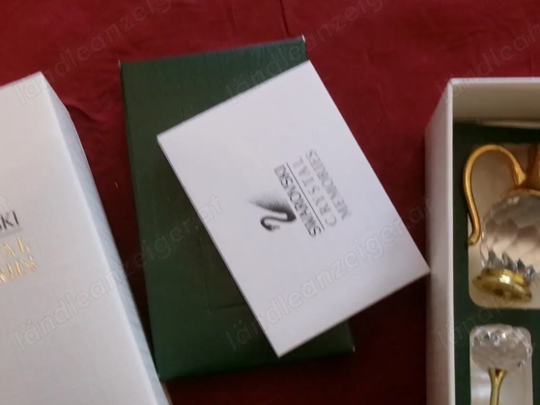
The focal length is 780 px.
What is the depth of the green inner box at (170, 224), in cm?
23.4
